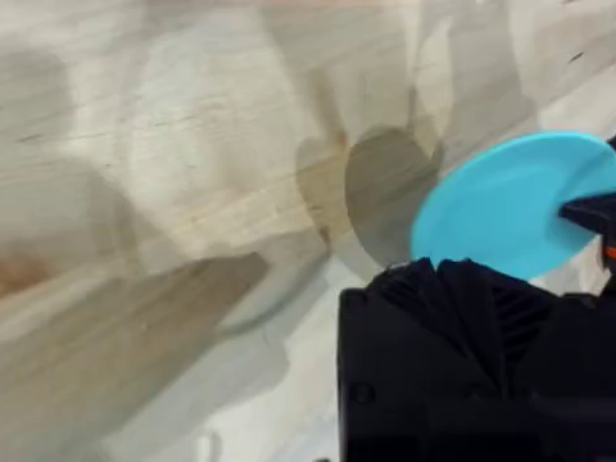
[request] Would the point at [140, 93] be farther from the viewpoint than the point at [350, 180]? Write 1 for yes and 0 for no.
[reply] 0
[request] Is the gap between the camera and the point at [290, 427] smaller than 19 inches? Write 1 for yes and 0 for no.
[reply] 1
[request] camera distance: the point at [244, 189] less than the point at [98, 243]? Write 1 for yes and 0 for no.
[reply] 0
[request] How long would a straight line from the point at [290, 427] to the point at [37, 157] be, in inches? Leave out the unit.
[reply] 7.2
